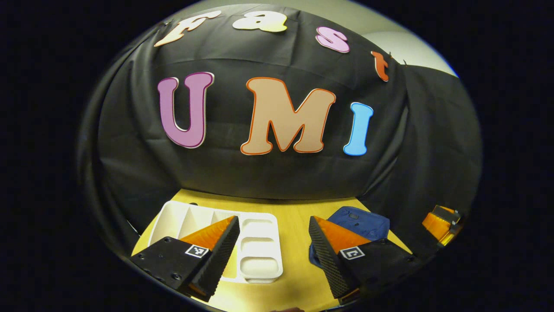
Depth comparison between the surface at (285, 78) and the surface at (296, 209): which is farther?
The surface at (296, 209)
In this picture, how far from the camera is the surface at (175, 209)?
Roughly 12.9 in
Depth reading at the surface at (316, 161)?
Roughly 23.9 in
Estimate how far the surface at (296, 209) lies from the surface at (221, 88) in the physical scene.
Roughly 27.4 in
